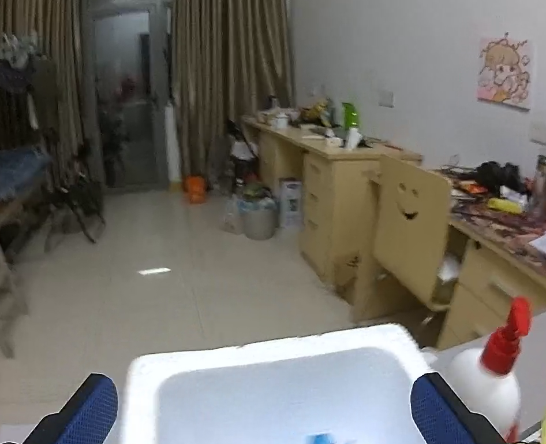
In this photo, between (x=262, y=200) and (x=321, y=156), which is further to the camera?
(x=262, y=200)

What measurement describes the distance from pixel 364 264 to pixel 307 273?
25.05 inches

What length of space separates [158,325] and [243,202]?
1092mm

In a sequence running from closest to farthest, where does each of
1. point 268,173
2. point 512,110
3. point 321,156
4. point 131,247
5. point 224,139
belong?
point 512,110
point 321,156
point 131,247
point 268,173
point 224,139

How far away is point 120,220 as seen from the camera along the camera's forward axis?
2.861m

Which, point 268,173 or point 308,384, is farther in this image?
point 268,173

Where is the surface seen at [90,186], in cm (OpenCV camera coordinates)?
(-155.1, -34.6, 276.8)

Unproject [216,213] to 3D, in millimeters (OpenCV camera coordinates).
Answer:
(-473, -79, 2983)

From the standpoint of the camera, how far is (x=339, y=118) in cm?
265.4

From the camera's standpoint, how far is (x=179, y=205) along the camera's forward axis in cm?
318.0

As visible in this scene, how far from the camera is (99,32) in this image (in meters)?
2.919

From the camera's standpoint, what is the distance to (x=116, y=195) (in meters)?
3.513

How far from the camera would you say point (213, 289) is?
6.261 ft

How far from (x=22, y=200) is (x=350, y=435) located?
2.809m

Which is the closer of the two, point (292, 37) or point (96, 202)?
point (96, 202)

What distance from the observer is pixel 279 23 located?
325.1 centimetres

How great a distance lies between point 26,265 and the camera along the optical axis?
2.097 m

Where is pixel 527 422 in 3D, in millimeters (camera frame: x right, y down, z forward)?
(304, 219, 288)

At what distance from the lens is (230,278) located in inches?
79.32

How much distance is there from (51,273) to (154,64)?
2.289 meters

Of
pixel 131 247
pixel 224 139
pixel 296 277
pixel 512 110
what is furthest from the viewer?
pixel 224 139

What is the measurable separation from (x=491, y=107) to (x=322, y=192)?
961 mm

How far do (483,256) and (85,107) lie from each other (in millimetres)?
3529
